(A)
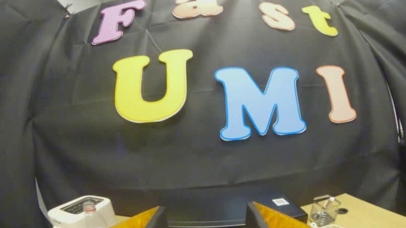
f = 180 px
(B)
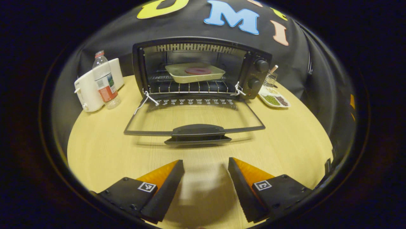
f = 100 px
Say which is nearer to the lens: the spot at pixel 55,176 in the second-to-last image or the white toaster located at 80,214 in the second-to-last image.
The white toaster located at 80,214 in the second-to-last image
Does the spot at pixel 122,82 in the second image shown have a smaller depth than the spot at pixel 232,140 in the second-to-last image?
Yep
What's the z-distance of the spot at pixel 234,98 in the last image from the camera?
About 298 millimeters
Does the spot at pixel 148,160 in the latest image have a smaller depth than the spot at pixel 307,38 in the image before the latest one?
Yep
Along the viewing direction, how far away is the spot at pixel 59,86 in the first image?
About 703 millimeters
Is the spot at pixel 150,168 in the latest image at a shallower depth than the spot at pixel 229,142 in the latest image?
Yep
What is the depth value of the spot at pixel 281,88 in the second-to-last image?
About 689 millimeters
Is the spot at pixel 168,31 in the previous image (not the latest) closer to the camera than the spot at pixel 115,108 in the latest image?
Nope
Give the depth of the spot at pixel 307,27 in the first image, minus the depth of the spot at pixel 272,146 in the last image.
593 millimeters
